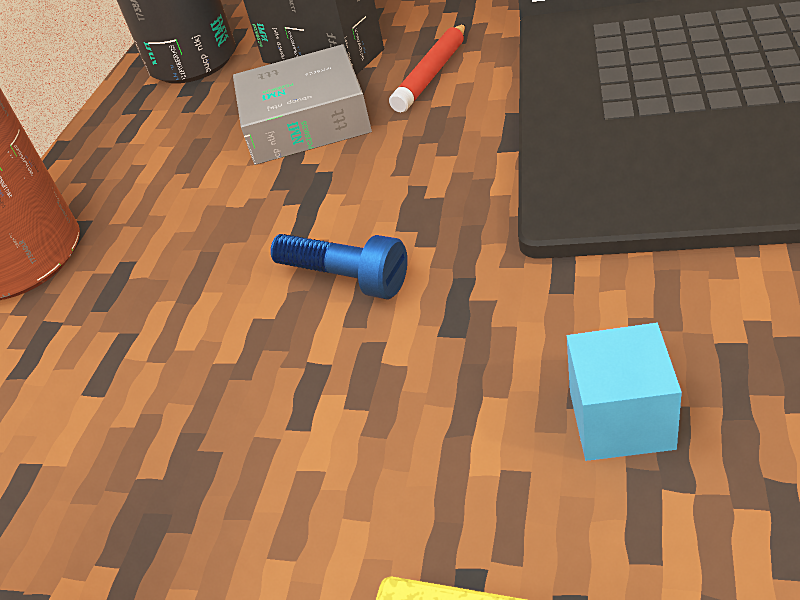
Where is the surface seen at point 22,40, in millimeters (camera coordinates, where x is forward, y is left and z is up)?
(2600, 1171, 805)

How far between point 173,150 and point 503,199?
0.767 ft

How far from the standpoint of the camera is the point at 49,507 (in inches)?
14.27

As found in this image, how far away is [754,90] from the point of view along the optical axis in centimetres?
46.6

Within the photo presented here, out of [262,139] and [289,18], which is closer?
[262,139]

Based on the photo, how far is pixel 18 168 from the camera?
44.1 centimetres

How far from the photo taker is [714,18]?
53.1cm

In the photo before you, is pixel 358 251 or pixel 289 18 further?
pixel 289 18

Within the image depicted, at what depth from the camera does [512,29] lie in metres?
0.59

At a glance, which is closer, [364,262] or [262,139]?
[364,262]

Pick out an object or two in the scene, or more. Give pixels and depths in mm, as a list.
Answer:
- cube (623, 392): 308 mm
- marker (426, 69): 550 mm

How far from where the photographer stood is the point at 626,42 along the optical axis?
0.53 metres

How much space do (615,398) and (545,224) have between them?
0.13 metres

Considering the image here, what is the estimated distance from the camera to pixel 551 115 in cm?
48.6

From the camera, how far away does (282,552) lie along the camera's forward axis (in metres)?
0.33

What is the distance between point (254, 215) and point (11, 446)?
0.18m

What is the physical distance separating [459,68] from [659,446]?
327mm

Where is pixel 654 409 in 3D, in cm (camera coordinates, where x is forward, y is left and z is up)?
(31.0, -9.4, -4.0)
